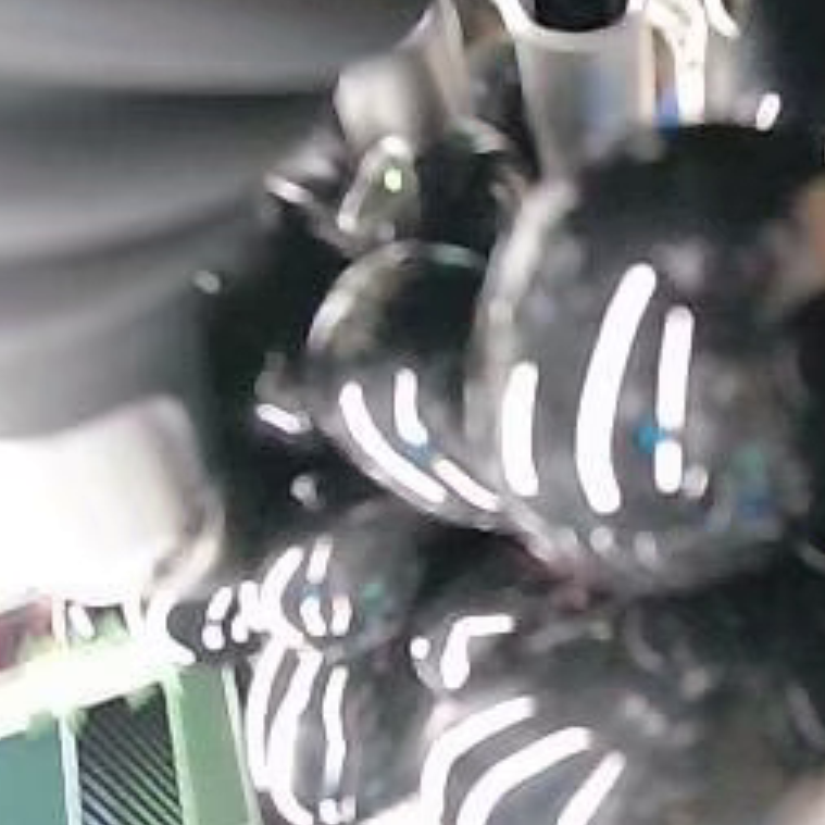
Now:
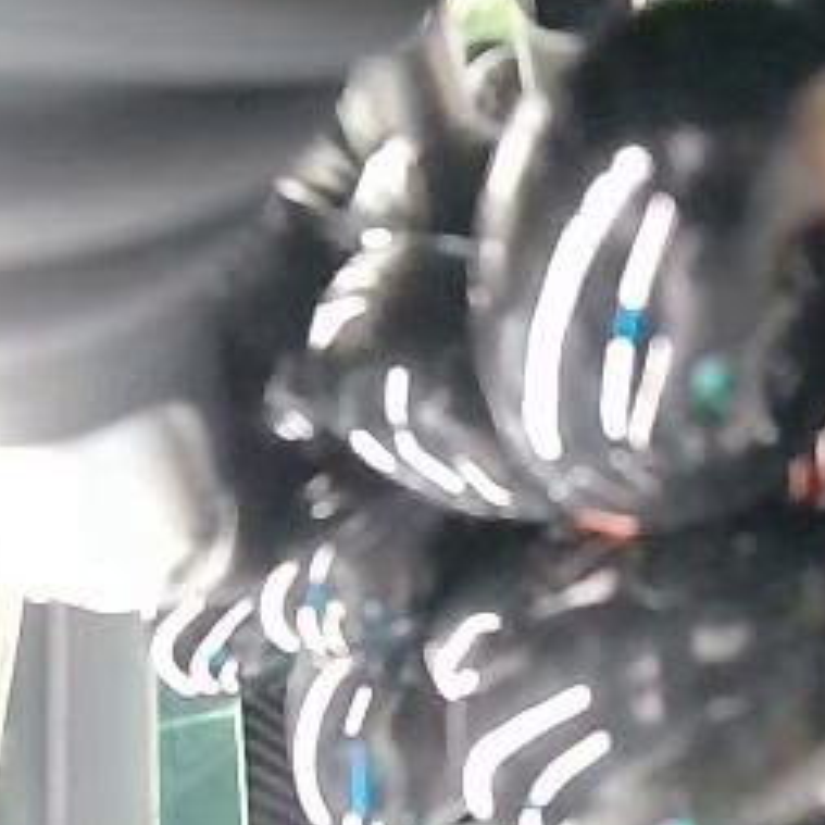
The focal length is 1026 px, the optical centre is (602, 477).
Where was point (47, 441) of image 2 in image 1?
on the gripper
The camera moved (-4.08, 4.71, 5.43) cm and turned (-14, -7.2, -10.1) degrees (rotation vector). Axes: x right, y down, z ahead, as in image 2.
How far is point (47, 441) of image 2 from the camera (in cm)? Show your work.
Same point in image 1: it moves with the camera, so can't triangulate
Depth by eye ≈ 6.6 cm
